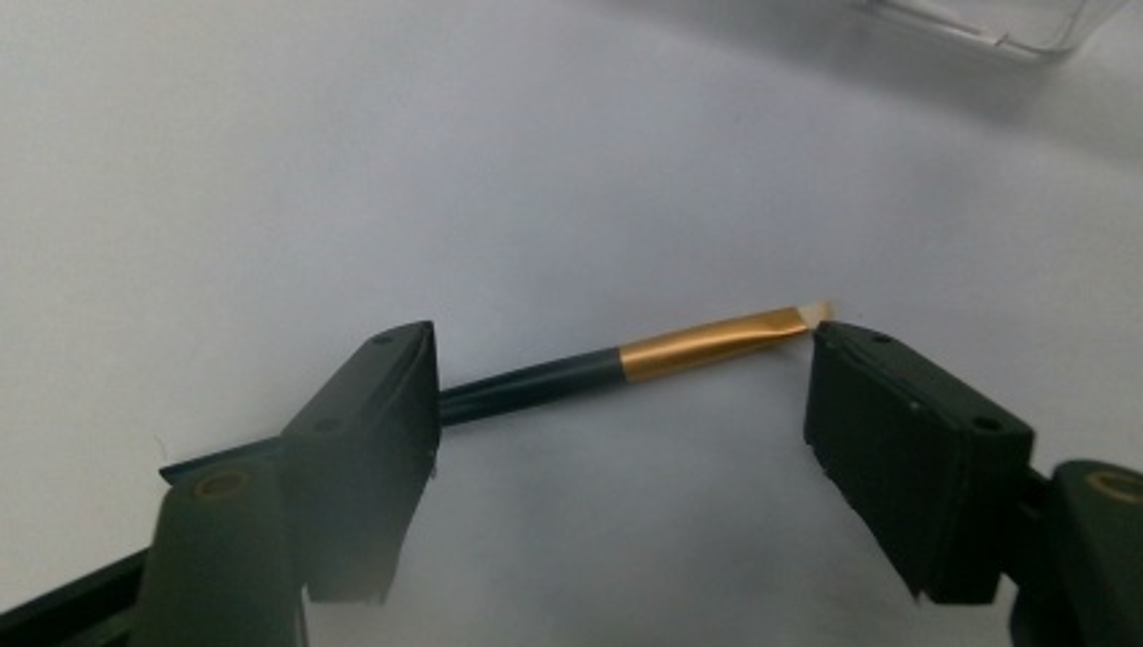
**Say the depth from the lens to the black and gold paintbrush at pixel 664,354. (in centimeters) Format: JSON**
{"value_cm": 11}

